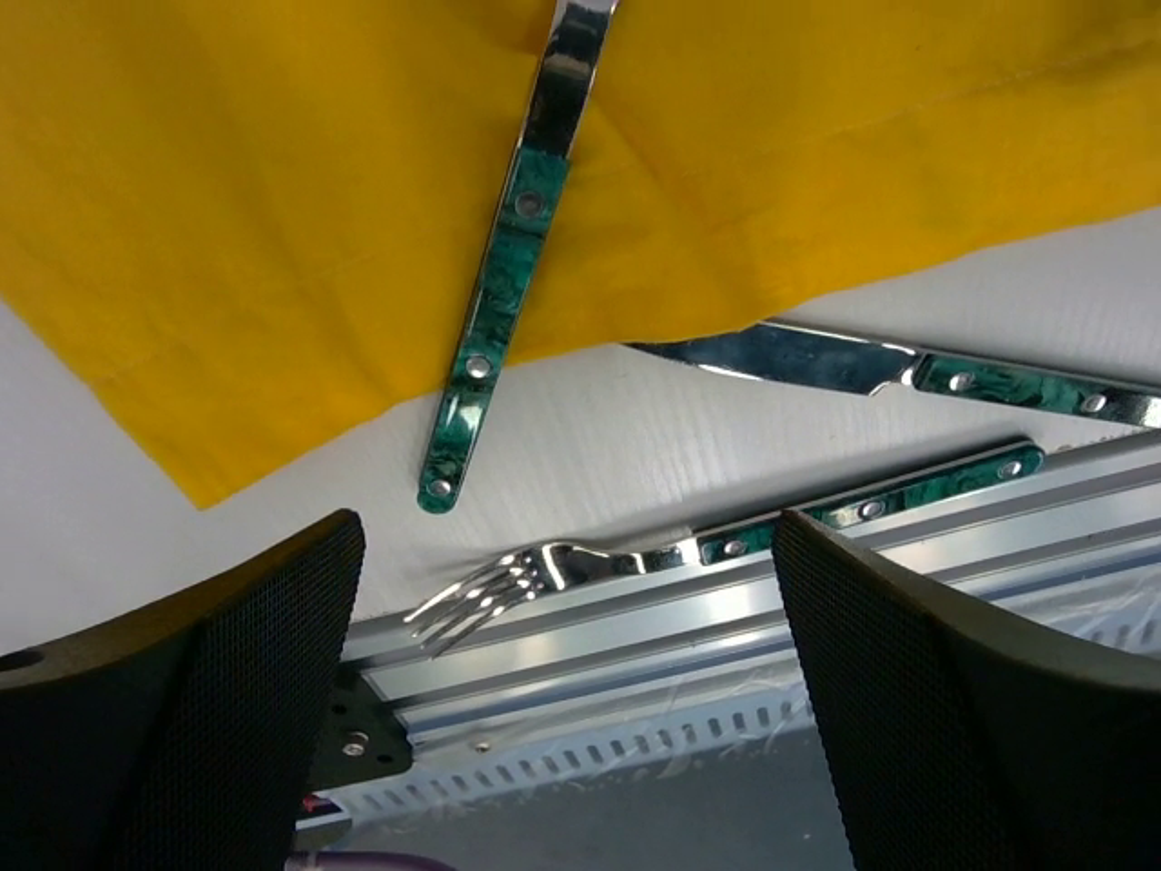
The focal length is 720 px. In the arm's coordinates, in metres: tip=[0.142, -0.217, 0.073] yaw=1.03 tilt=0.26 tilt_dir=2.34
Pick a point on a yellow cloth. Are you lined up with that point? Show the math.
Yellow cloth: at (251, 185)
Going straight down, the gripper lands at: (552, 373)
Gap right in the image: about -0.066 m
Gap up in the image: about 0.056 m
Image right, in the arm's axes = (cos(yaw), sin(yaw)) = (cos(1.03), sin(1.03)) = (0.515, 0.857)
Image up, in the arm's axes = (-sin(yaw), cos(yaw)) = (-0.857, 0.515)
Move = gap right * image right + gap up * image up = -0.066 * (0.515, 0.857) + 0.056 * (-0.857, 0.515) = (-0.082, -0.028) m
Target = tip + move = (0.142, -0.217) + (-0.082, -0.028) = (0.060, -0.245) m
Distance to move = sqrt((-0.082)^2 + (-0.028)^2) = 0.087 m
Lined up (within 0.02 m)? 0.087 >= 0.02, so no
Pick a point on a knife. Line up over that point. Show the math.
Knife: at (534, 182)
Going straight down, the gripper lands at: (552, 373)
Gap right in the image: about -0.003 m
Gap up in the image: about 0.056 m
Image right, in the arm's axes = (cos(yaw), sin(yaw)) = (cos(1.03), sin(1.03)) = (0.515, 0.857)
Image up, in the arm's axes = (-sin(yaw), cos(yaw)) = (-0.857, 0.515)
Move = gap right * image right + gap up * image up = -0.003 * (0.515, 0.857) + 0.056 * (-0.857, 0.515) = (-0.050, 0.026) m
Target = tip + move = (0.142, -0.217) + (-0.050, 0.026) = (0.092, -0.191) m
Distance to move = sqrt((-0.050)^2 + 0.026^2) = 0.056 m
Lined up before the move (within 0.02 m)? 0.056 >= 0.02, so no
